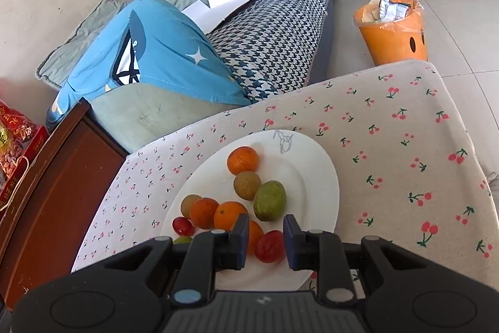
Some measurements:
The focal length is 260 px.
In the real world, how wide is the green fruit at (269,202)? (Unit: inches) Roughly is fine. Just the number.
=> 1
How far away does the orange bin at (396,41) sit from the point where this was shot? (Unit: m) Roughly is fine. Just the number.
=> 0.52
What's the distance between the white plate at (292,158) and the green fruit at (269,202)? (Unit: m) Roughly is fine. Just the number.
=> 0.06
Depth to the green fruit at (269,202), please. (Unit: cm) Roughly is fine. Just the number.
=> 20
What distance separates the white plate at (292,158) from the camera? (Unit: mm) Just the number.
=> 243
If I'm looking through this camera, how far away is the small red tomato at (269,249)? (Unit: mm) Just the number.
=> 182
